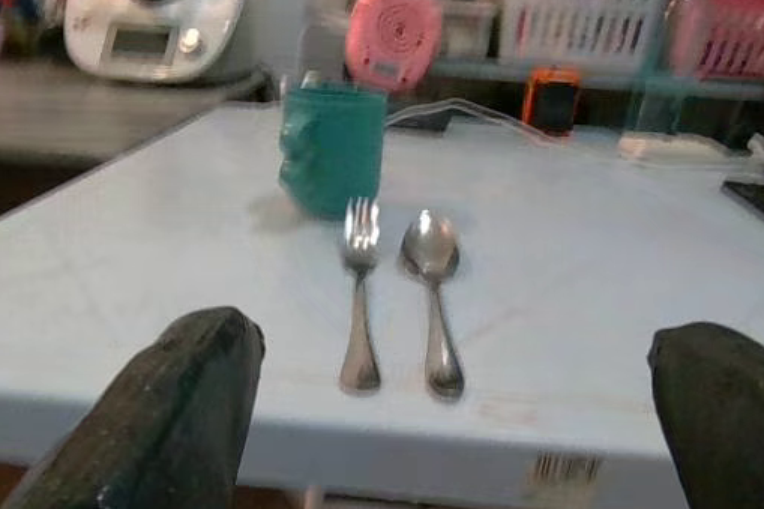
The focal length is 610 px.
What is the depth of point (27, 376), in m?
0.274
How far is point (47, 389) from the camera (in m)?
0.267
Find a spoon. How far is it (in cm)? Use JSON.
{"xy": [431, 252], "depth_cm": 40.2}
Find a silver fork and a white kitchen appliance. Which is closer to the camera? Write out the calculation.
Silver fork: at (360, 230), depth ≈ 42.3 cm
White kitchen appliance: at (147, 17), depth ≈ 97.6 cm
Compare the depths: 42.3 < 97.6
Answer: silver fork
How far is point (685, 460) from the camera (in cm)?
9.3
